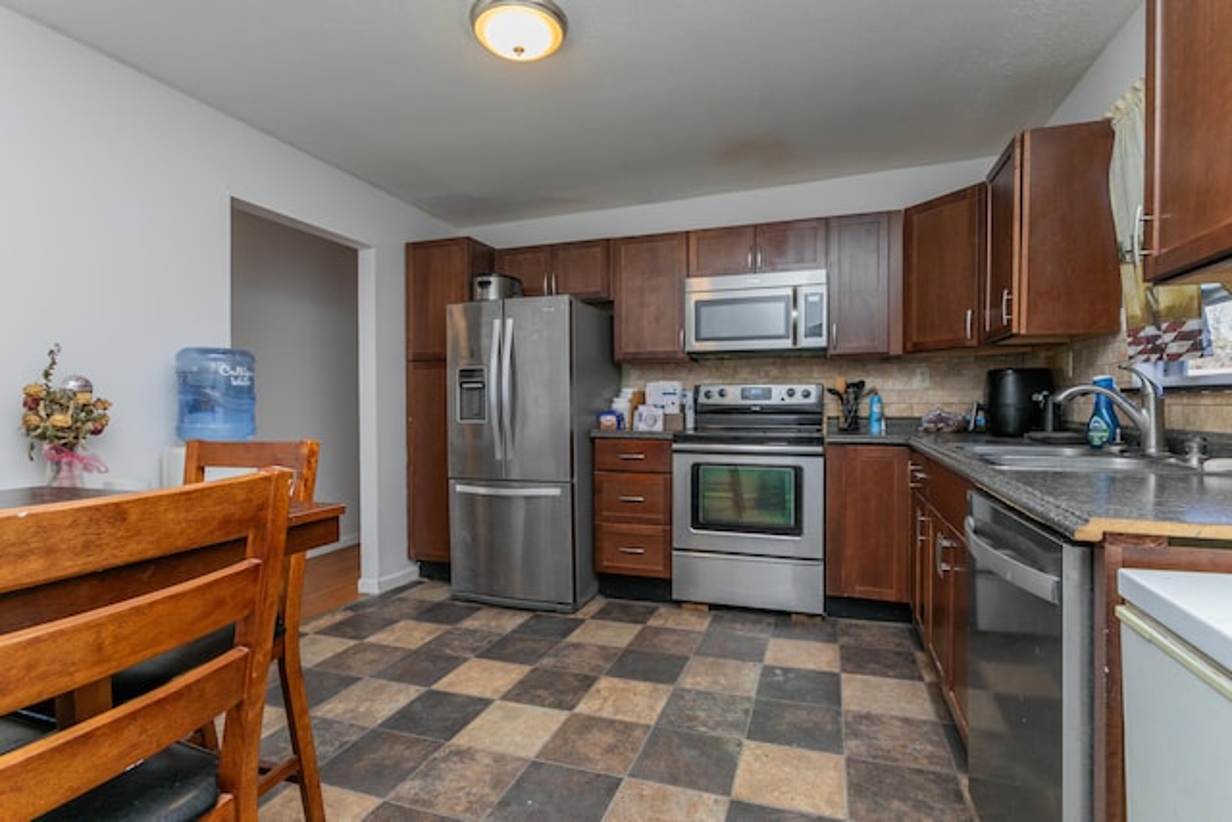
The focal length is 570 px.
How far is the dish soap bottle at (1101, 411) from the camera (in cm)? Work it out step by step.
Opposite edges: (1103, 375), (1103, 446)
True size ≈ 25.3 cm
Apparent size = 446 - 375 = 71 px
Depth = focal length × true size / apparent size = 570 × 25.3 / 71 = 203.1 cm
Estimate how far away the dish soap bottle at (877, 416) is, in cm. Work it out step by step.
Opposite edges: (876, 390), (876, 436)
True size ≈ 25.3 cm
Apparent size = 436 - 390 = 46 px
Depth = focal length × true size / apparent size = 570 × 25.3 / 46 = 313.5 cm
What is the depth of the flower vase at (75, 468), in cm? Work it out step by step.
Opposite edges: (47, 466), (107, 468)
True size ≈ 19.9 cm
Apparent size = √((107 - 47)² + (468 - 466)²) = 60 px
Depth = focal length × true size / apparent size = 570 × 19.9 / 60 = 189.1 cm
